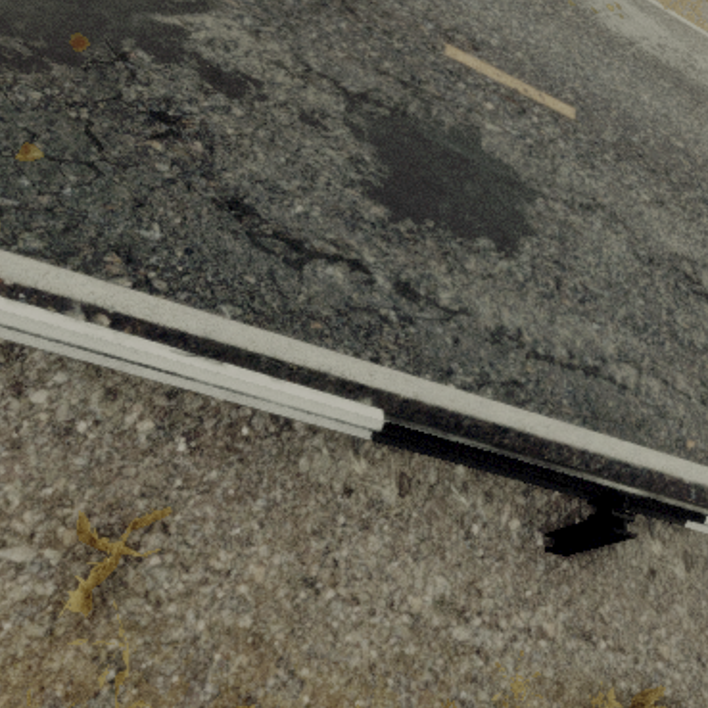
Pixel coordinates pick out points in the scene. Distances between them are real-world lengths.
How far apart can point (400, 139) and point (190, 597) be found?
12.5ft

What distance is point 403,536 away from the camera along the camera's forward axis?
4.03 metres

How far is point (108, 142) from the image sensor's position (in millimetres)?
4392

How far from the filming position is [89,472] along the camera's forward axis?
368cm

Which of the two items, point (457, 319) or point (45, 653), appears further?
point (457, 319)

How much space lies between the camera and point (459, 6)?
6380 mm

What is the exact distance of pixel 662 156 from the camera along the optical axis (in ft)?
21.2

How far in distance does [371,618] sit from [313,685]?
477 millimetres

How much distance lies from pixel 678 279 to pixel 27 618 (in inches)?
225

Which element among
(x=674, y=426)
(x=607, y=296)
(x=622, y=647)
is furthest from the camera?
(x=607, y=296)

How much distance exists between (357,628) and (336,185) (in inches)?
124

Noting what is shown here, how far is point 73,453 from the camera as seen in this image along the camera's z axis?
3707 millimetres

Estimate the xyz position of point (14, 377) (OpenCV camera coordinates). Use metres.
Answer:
(-1.84, 0.13, 3.77)

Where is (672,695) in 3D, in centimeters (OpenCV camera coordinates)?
(228, 244, 407)

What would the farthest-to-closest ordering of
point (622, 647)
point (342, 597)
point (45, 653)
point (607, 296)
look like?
point (607, 296) → point (622, 647) → point (342, 597) → point (45, 653)

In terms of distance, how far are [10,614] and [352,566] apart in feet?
5.70

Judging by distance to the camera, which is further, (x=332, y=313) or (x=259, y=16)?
(x=259, y=16)

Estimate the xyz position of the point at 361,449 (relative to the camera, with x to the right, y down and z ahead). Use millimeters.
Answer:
(80, 645, 4175)

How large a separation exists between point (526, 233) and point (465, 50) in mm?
2165

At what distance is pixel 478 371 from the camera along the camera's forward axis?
14.9 ft

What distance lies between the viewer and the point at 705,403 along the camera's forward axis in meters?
5.13

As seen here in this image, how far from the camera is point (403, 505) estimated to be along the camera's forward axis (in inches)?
162
